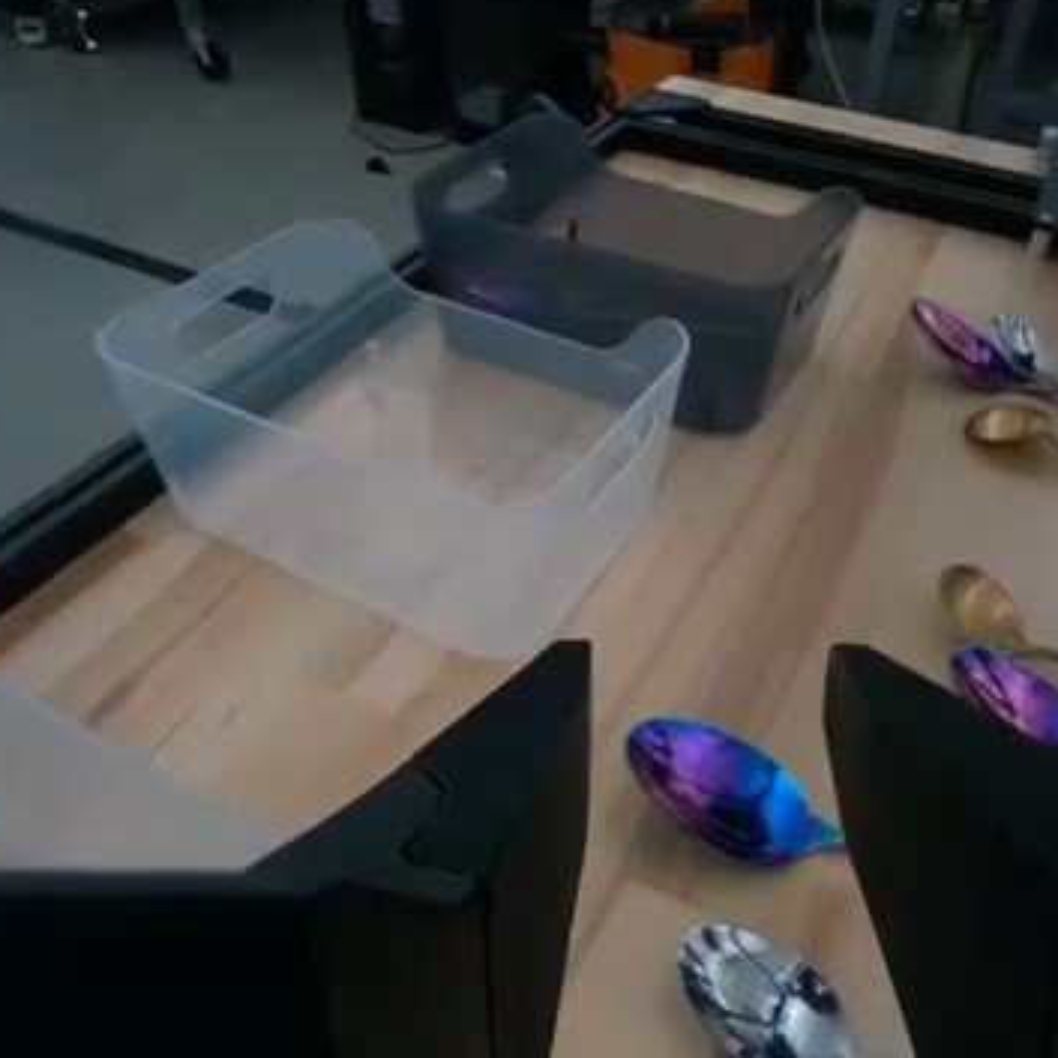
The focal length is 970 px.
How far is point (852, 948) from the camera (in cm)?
28.2
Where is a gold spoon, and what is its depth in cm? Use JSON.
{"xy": [978, 606], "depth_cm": 36.5}
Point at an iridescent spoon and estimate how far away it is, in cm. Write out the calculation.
Pixel: (720, 786)
Opposite edges: (632, 729), (815, 851)
Size in pixels = √((815 - 632)² + (851 - 729)²) = 220 px
Physical size ≈ 6.8 cm
Depth = focal length · physical size / size in pixels = 970 · 6.8 / 220 = 30.0 cm
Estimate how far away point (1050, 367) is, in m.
0.53
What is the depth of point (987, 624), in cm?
36.3
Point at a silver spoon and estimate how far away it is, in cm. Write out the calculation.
Pixel: (759, 993)
Opposite edges: (684, 990), (831, 990)
Size in pixels = 831 - 684 = 147 px
Physical size ≈ 4.0 cm
Depth = focal length · physical size / size in pixels = 970 · 4.0 / 147 = 26.4 cm
